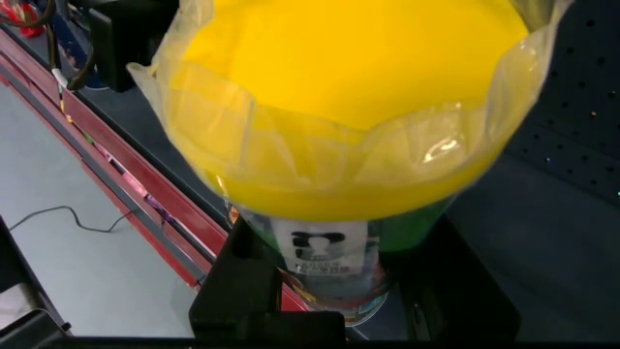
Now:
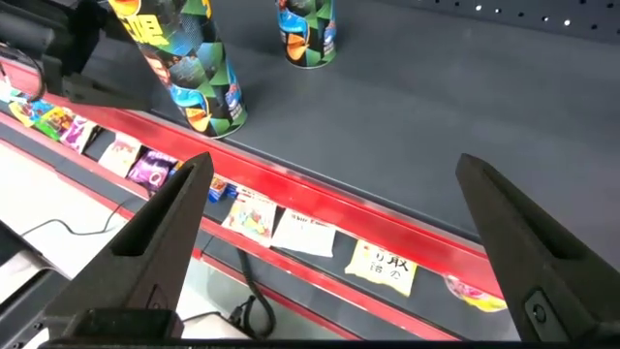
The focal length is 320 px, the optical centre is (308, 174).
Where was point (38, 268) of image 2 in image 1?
[31, 307]
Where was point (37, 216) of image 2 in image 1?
[51, 199]
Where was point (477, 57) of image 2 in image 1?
[539, 218]
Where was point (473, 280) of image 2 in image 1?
out of view
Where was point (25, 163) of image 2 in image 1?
[56, 145]
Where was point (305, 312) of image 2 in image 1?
out of view
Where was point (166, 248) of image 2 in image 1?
on the gripper
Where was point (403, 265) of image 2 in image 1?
out of view
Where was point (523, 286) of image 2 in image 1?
on the gripper
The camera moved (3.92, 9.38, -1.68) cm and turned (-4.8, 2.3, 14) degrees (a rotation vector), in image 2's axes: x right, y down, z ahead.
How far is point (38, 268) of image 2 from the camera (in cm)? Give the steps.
Match in image 1: (31, 307)
Lens distortion: small
With the camera's turn undone = (31, 307) rotated by (4.8, -2.3, -14) degrees = (57, 344)
Shift in y = 344 - 268 = 76 px
Pixels from centre = 344 - 174 = 170 px
Depth = (focal length * move down - pixels from centre * move ahead) / shift = (320 * 9.38 - 170 * (-1.68)) / 76 = (3001.6 - (-285.6)) / 76 = 3287.2 / 76 = 43.3 cm
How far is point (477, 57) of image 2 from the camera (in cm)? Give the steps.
Match in image 1: (539, 218)
Lens distortion: small
With the camera's turn undone = (539, 218) rotated by (4.8, -2.3, -14) degrees = (520, 136)
Shift in y = 136 - 57 = 79 px
Pixels from centre = 136 - 174 = -38 px
Depth = (focal length * move down - pixels from centre * move ahead) / shift = (320 * 9.38 - (-38) * (-1.68)) / 79 = (3001.6 - 63.84) / 79 = 2937.76 / 79 = 37.2 cm
